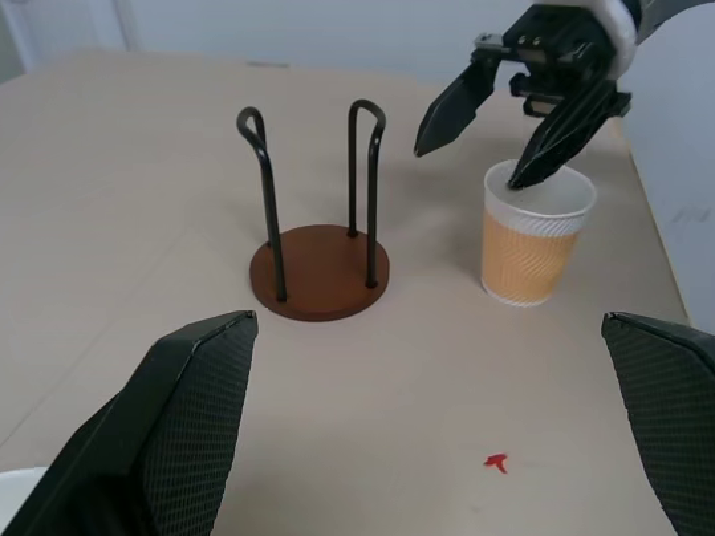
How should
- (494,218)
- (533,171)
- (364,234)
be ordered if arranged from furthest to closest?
(364,234)
(494,218)
(533,171)

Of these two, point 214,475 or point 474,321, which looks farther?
point 474,321

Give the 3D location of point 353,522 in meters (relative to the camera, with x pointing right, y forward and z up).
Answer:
(-0.002, 0.254, -0.127)

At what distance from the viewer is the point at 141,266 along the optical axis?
410 millimetres

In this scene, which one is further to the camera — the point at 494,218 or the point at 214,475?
the point at 494,218

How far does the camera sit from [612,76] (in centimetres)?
27.6

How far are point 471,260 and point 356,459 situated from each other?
7.42 inches

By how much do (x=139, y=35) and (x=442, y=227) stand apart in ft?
2.498

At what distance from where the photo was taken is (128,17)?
3.004ft

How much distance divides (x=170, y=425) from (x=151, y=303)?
33.7cm

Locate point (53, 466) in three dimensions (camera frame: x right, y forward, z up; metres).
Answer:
(-0.035, 0.060, -0.023)

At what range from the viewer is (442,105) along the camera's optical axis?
307mm

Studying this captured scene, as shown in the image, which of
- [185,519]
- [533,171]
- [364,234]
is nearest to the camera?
[185,519]

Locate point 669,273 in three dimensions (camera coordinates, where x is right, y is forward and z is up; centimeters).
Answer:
(24.0, 39.1, -0.5)

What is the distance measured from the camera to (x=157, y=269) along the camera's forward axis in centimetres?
40.7

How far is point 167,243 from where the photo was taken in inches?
16.99

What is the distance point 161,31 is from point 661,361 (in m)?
1.008

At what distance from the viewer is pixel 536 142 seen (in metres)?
0.262

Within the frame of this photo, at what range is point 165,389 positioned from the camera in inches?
2.64

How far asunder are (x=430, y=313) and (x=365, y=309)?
0.045 meters

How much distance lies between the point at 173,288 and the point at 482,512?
263 mm

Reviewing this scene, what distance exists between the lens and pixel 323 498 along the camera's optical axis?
26.5 cm
